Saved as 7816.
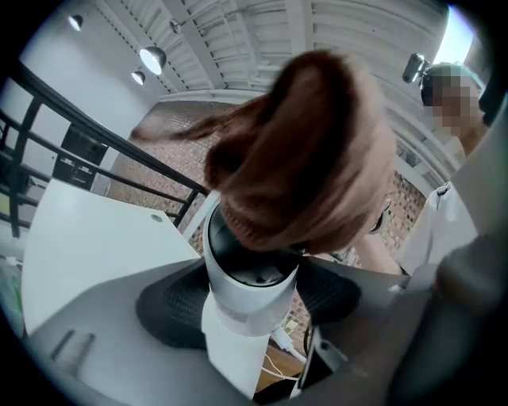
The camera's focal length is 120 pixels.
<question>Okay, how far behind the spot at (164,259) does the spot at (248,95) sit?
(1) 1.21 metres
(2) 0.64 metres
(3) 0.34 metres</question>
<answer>1</answer>
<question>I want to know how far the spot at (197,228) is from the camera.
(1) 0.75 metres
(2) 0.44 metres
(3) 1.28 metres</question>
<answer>3</answer>
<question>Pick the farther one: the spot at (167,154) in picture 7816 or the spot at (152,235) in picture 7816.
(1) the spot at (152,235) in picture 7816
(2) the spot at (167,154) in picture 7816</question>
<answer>2</answer>
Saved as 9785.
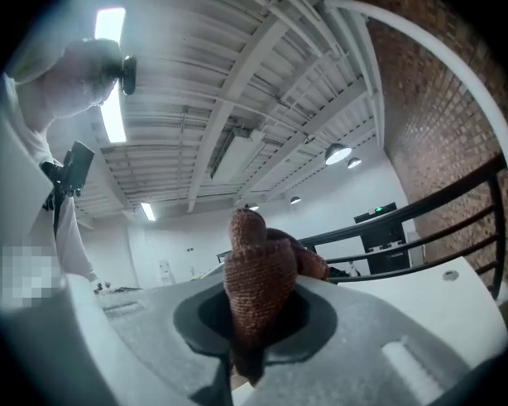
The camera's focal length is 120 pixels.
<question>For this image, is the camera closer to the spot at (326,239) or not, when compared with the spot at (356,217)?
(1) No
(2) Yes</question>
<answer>2</answer>
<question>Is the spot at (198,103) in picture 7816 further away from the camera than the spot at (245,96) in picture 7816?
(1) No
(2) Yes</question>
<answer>2</answer>
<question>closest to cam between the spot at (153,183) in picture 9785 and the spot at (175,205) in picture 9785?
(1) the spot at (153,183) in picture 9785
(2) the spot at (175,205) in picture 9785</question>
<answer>1</answer>
